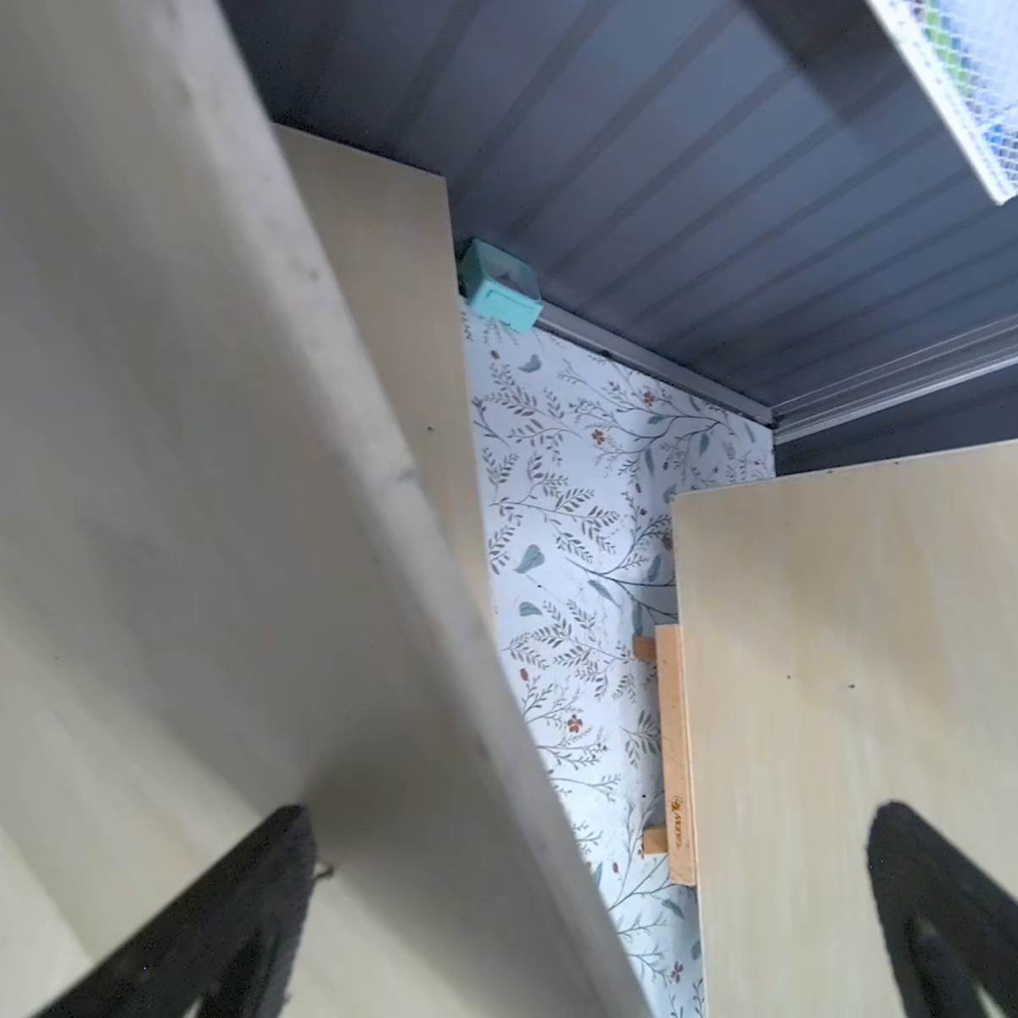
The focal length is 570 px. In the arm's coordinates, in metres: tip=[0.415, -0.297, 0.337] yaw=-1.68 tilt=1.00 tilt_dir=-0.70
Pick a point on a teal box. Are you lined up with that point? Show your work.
Teal box: pixel (501, 285)
Where the gripper would land if lowered vertically: (224, 743)
Error right in the picture ≈ 0.136 m
Error up in the picture ≈ 0.324 m
Picture right, in the arm's axes = (cos(yaw), sin(yaw)) = (cos(-1.68), sin(-1.68)) = (-0.109, -0.994)
Picture up, in the arm's axes = (-sin(yaw), cos(yaw)) = (0.994, -0.109)
Move = error right × picture right + error up × picture up = 0.136 × (-0.109, -0.994) + 0.324 × (0.994, -0.109) = (0.307, -0.170) m
Goal = tip + move = (0.415, -0.297) + (0.307, -0.170) = (0.722, -0.467) m
Length of the move = √(0.307² + (-0.170)²) = 0.351 m
Lined up (within 0.02 m)? 0.351 ≥ 0.02, so no
